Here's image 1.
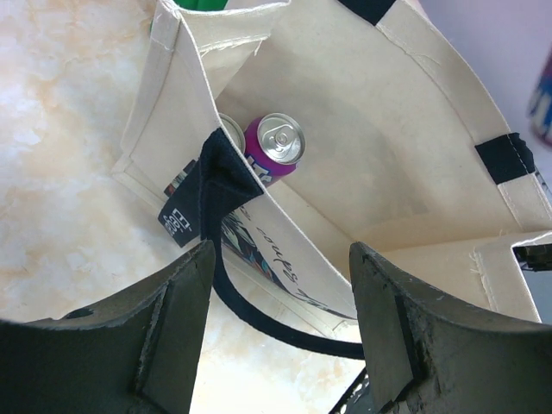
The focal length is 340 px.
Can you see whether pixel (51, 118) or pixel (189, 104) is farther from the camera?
My answer is pixel (51, 118).
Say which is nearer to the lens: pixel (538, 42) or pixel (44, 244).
I'd say pixel (44, 244).
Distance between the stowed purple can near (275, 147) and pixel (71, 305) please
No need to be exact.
Somewhere around 0.25 m.
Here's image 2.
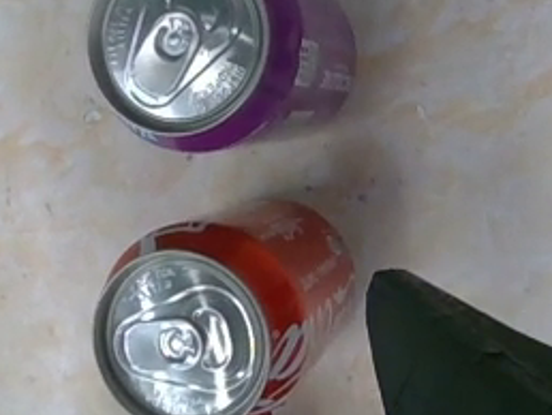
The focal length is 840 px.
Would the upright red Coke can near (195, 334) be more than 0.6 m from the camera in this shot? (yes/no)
no
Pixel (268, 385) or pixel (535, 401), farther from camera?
Pixel (268, 385) lies farther out.
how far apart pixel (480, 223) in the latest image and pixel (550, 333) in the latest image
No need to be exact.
Estimated: 0.05 m.
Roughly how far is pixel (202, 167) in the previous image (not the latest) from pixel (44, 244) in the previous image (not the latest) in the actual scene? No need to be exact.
Looks like 0.25 m.
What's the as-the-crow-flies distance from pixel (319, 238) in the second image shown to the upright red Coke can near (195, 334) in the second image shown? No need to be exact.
Best guess: 0.08 m.
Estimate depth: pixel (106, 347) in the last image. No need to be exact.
The depth is 0.25 m.
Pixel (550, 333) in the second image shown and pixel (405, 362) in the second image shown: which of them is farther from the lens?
It's pixel (550, 333) in the second image shown.
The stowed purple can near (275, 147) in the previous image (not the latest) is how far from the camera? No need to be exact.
Roughly 0.33 m.
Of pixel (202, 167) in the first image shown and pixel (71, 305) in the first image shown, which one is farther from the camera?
Pixel (71, 305) in the first image shown, I'd say.
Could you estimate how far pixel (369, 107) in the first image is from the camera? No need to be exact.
Maybe 0.32 m.
